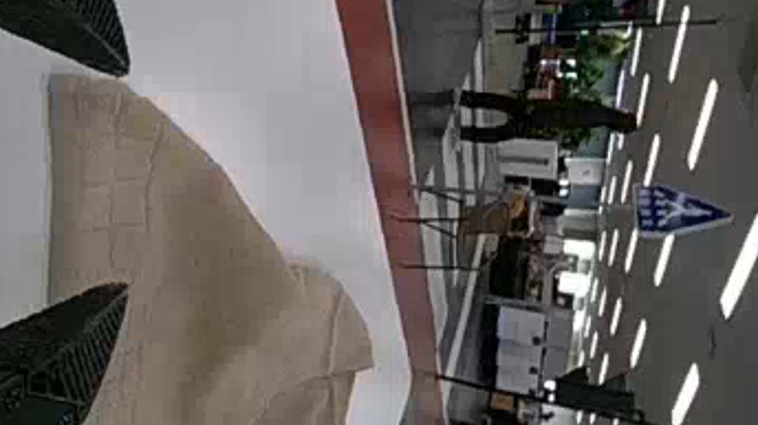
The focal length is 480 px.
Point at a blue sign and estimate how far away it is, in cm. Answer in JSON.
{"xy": [673, 212], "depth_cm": 302.5}
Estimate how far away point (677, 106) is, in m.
7.111
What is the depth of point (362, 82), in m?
2.809
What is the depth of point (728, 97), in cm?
514.2
